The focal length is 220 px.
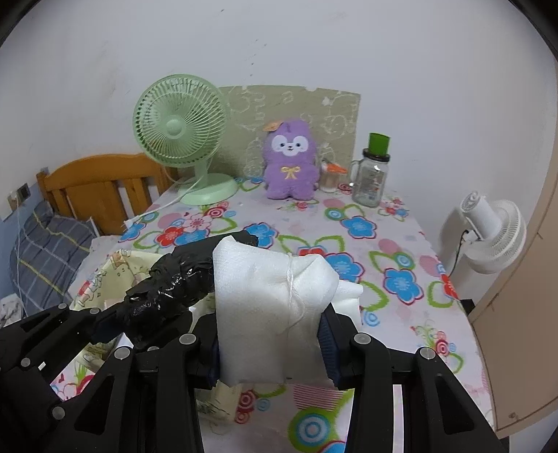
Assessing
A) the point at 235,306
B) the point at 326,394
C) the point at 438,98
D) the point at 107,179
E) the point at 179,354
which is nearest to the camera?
the point at 179,354

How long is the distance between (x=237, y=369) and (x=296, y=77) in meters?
0.639

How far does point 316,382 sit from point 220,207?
1.578 feet

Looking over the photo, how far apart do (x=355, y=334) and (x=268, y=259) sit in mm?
51

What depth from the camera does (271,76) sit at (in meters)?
0.512

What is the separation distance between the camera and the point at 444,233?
73.3 cm

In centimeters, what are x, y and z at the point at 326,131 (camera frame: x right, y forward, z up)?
(13.5, 59.3, 27.4)

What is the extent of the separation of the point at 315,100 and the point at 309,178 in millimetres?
231

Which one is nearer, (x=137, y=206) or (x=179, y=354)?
(x=179, y=354)

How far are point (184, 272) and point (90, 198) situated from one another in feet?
3.222

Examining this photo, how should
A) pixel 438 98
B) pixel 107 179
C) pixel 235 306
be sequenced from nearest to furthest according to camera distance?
1. pixel 235 306
2. pixel 438 98
3. pixel 107 179

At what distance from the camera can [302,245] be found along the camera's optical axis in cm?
41.6

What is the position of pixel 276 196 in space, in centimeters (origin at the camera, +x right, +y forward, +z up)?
(-0.6, 55.7, 7.6)

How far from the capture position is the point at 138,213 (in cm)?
75.8

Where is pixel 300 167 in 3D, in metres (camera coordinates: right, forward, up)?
(0.054, 0.535, 0.145)

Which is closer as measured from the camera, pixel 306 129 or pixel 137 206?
pixel 306 129

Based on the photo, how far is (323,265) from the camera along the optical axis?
110mm

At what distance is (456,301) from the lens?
0.296 metres

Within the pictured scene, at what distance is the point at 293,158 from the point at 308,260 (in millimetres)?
462

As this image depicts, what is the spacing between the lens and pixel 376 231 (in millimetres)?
462

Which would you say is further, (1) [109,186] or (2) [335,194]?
(1) [109,186]

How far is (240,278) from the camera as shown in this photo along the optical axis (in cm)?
9.6

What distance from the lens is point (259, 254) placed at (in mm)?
104
